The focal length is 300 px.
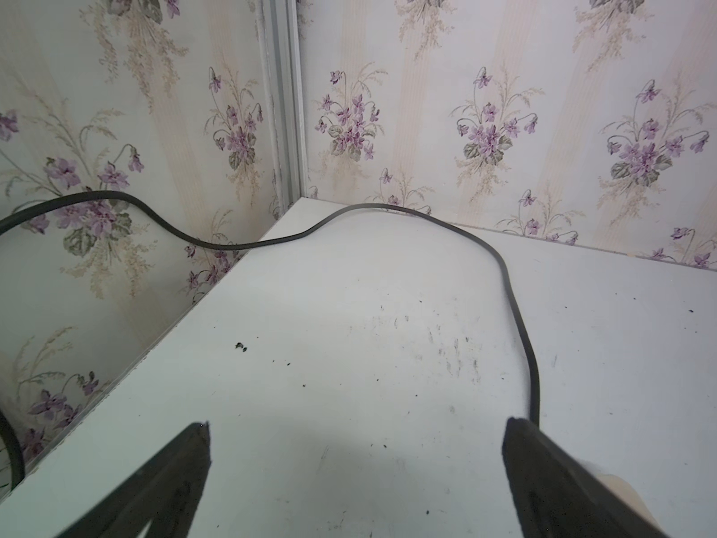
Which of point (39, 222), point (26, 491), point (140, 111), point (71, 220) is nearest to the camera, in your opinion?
point (26, 491)

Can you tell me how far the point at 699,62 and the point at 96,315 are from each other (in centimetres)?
73.4

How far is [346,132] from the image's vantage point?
53.3 cm

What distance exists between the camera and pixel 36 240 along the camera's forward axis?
0.24 meters

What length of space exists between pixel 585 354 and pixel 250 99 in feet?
1.70

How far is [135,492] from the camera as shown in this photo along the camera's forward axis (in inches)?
2.67

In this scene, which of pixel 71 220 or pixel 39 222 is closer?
pixel 39 222

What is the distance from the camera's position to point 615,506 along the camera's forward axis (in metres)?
0.06

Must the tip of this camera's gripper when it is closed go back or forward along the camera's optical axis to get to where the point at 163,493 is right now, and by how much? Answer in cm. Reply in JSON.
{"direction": "back", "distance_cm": 2.2}

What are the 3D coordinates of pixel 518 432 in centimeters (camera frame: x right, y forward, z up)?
(4.7, 8.8, -4.5)

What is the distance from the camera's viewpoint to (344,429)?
0.788 feet

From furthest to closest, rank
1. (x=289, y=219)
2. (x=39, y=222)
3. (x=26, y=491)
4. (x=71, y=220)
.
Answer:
1. (x=289, y=219)
2. (x=71, y=220)
3. (x=39, y=222)
4. (x=26, y=491)

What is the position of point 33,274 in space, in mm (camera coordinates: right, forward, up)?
(-258, 241, -4)

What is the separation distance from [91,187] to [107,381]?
0.19 m

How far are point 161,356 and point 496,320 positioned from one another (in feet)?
1.13

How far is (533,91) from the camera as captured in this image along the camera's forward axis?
429mm

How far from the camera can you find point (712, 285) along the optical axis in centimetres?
38.9

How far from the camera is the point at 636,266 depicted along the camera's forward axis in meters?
0.42

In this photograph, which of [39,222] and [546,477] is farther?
[39,222]

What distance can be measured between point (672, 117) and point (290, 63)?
1.761 feet

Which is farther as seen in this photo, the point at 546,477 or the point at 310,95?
the point at 310,95

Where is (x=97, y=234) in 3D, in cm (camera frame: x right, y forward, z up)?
(-24.1, 28.0, 3.0)

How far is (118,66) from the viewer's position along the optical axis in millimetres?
267

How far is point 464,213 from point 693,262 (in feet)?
1.14

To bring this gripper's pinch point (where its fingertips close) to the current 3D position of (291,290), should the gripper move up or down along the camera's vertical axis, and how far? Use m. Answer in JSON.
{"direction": "up", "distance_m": 0.025}

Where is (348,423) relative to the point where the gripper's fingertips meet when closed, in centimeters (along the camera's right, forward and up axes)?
(-0.9, 14.8, -6.7)

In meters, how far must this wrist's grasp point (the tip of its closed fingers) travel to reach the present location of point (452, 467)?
0.17
